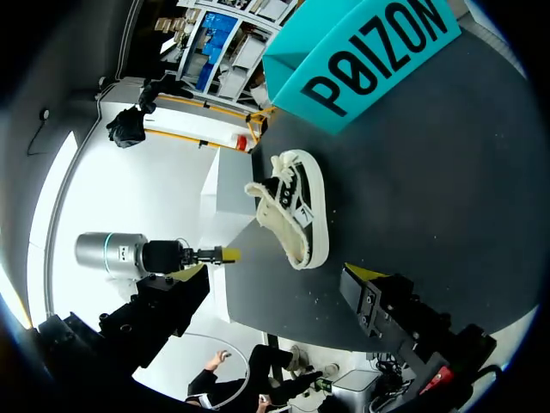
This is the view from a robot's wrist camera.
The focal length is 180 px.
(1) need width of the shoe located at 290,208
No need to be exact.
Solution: 5 inches
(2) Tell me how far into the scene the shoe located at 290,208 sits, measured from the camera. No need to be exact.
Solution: 13 inches
